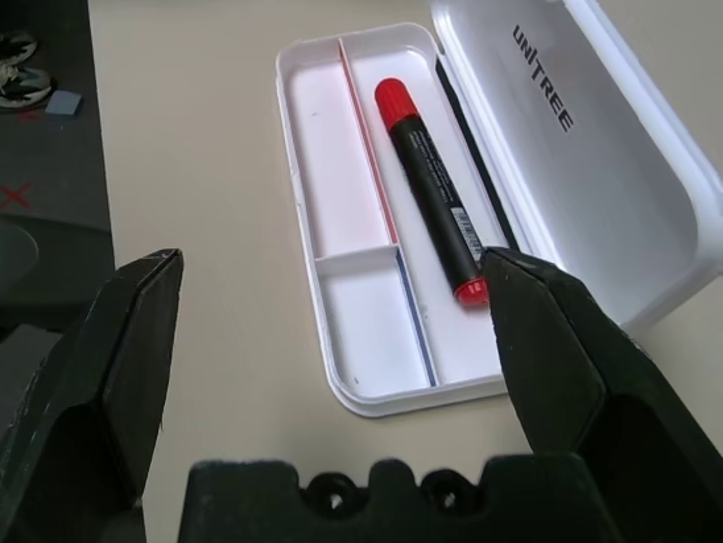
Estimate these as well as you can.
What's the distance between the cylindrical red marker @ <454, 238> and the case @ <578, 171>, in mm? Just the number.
55
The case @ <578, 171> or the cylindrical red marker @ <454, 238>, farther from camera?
cylindrical red marker
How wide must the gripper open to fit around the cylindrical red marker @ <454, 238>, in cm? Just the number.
1.7
